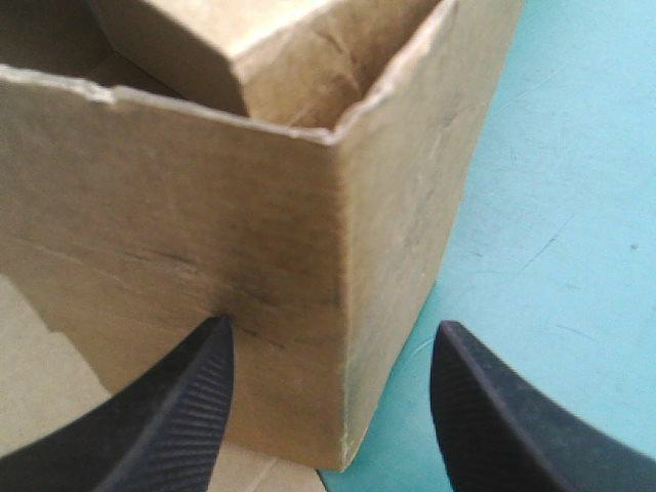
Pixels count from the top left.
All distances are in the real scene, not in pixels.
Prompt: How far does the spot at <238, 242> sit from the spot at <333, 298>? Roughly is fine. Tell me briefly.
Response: roughly 2 cm

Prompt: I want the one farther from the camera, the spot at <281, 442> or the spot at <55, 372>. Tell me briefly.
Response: the spot at <55, 372>

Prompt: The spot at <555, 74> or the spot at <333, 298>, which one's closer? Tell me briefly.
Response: The spot at <333, 298> sits closer.

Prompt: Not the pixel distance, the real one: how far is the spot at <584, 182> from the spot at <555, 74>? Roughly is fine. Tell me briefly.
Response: About 7 cm.

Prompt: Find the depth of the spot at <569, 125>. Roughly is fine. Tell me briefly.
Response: Close to 28 cm.

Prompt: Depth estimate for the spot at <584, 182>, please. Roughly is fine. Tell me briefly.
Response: It's about 27 cm away.

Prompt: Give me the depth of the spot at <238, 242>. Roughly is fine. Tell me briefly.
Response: It's roughly 10 cm from the lens.

